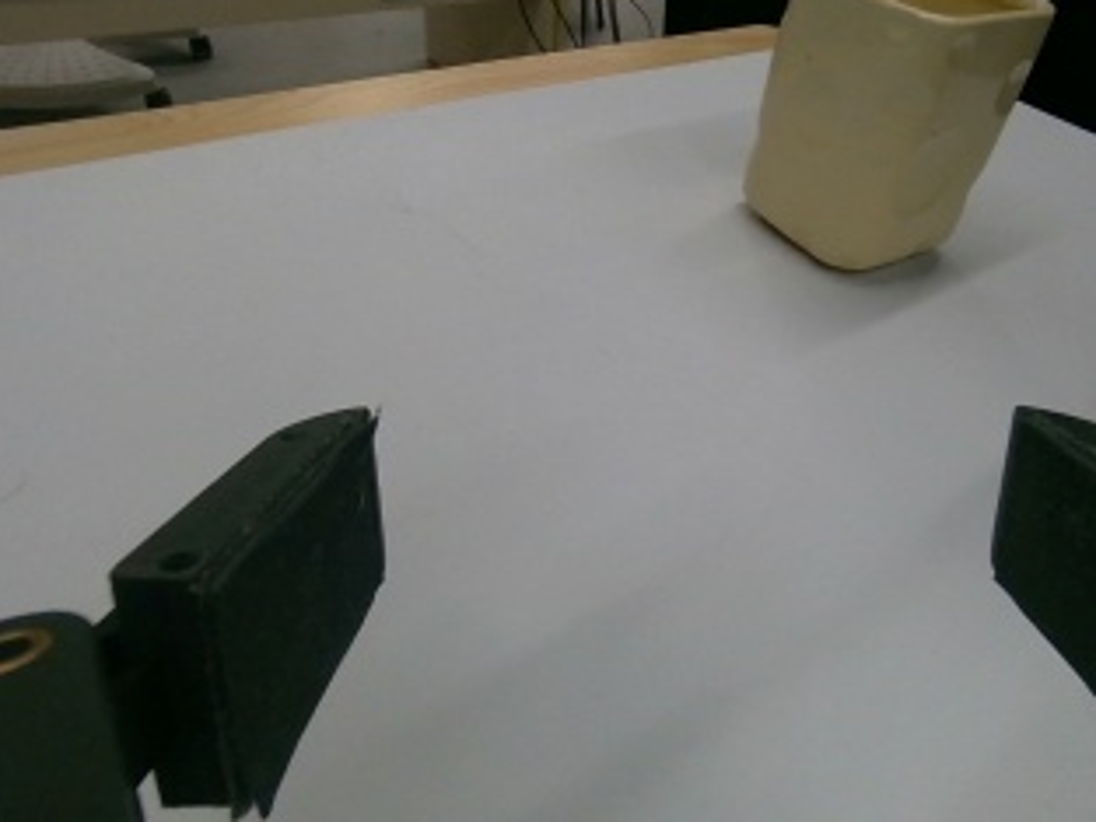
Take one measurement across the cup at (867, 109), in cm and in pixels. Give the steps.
True span ≈ 9.5 cm
Edge pixels: (767, 78), (991, 148)
Span in the image = √((991 - 767)² + (148 - 78)²) = 235 px
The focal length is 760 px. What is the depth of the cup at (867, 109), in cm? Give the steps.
Distance = focal length · true span / span in the image = 760 · 9.5 / 235 = 30.7 cm
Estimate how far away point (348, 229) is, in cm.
31.5
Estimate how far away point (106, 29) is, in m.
1.157
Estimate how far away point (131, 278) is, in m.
0.276
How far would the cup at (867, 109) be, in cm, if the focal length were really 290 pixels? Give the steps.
Distance = focal length · true span / span in the image = 290 · 9.5 / 235 = 11.7 cm
